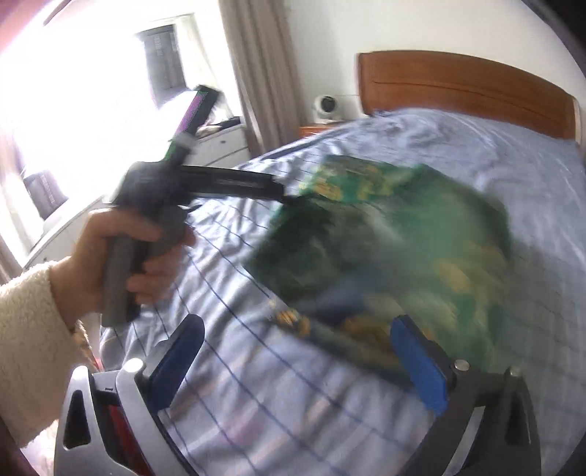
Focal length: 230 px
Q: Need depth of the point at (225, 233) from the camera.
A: approximately 41.3 cm
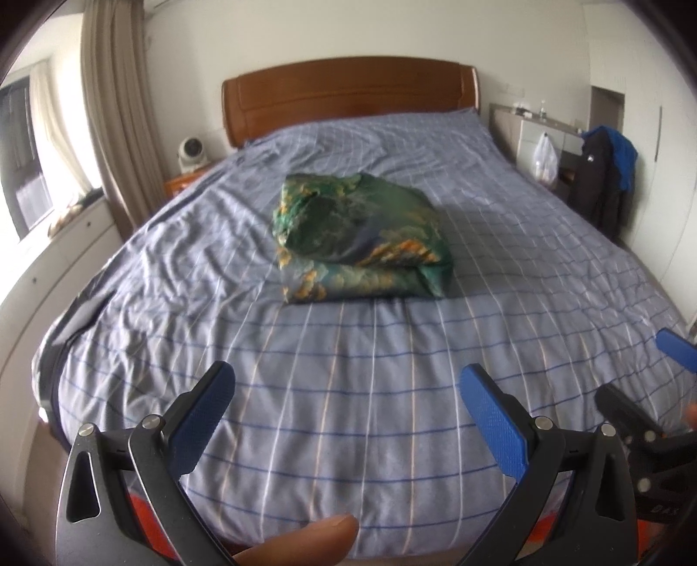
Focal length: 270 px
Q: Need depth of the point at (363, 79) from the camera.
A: approximately 136.8 cm
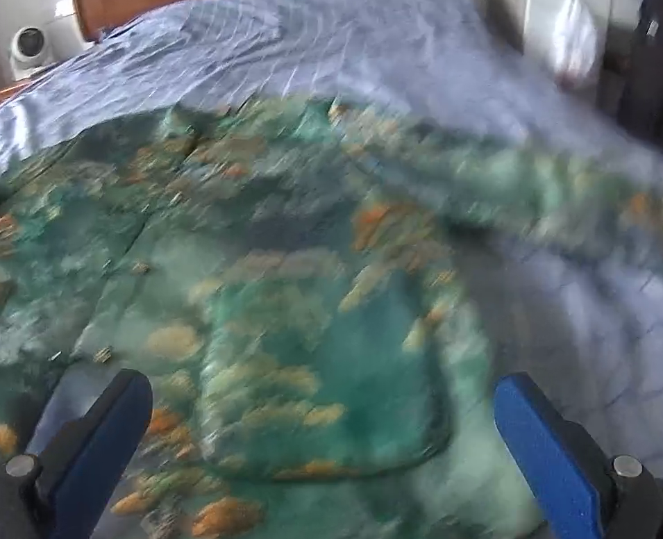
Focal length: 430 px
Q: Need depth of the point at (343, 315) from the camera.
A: approximately 26.5 cm
